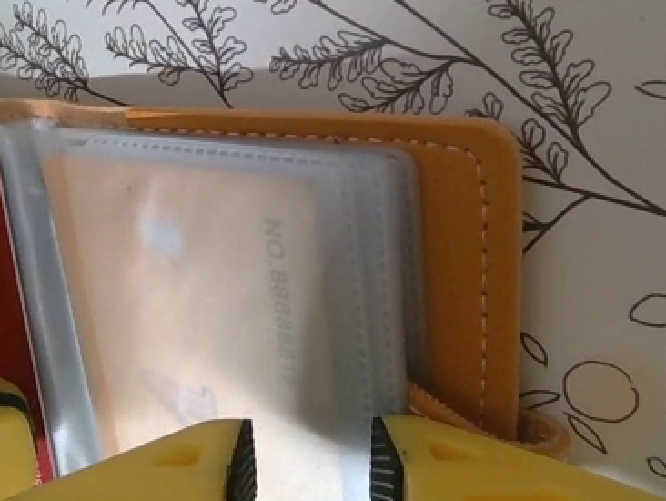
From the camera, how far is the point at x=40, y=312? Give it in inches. 4.9 inches or so.
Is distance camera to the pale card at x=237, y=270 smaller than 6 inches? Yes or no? Yes
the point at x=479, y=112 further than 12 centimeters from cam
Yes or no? No
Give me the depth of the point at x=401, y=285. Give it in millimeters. The camera is 91 millimeters from the point at x=401, y=285.
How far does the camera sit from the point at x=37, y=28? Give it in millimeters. The depth is 117 millimeters.
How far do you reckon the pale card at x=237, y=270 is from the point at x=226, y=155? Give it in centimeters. Best guess: 1.7 centimeters.
